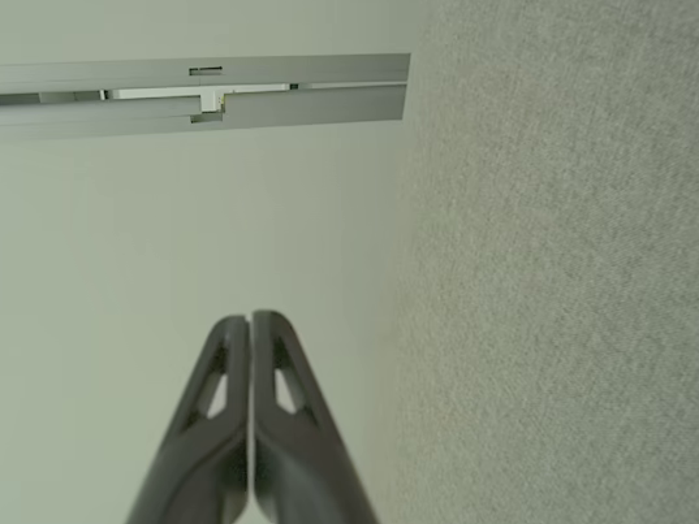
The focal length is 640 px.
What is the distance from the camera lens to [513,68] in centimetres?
25.9

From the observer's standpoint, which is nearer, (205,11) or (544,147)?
(544,147)

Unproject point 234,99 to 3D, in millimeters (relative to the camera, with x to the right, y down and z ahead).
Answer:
(-127, -180, 704)

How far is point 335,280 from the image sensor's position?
2.826 ft

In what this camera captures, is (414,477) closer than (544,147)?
No

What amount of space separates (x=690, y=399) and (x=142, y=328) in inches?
29.30

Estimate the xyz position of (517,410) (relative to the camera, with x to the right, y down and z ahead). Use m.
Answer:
(0.064, 0.058, 0.264)

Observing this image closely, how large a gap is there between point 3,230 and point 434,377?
1.920 feet

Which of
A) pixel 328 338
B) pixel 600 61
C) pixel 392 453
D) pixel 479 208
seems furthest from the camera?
pixel 328 338

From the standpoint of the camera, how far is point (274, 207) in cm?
78.2

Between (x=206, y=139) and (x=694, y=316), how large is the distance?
610 mm

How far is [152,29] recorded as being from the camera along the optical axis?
0.64 metres

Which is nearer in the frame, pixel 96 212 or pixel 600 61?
pixel 600 61

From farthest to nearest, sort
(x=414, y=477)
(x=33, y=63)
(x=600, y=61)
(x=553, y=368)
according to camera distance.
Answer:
(x=33, y=63), (x=414, y=477), (x=553, y=368), (x=600, y=61)

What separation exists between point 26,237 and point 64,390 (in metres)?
0.25

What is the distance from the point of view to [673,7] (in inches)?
7.18

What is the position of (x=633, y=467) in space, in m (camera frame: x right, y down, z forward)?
(0.082, 0.060, 0.203)

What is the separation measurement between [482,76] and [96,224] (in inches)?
22.63

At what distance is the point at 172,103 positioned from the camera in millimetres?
686

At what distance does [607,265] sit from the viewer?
21.0 cm

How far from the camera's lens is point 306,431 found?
0.08m

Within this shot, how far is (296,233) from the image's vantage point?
80.7cm

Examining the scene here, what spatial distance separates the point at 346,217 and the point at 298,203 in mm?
65
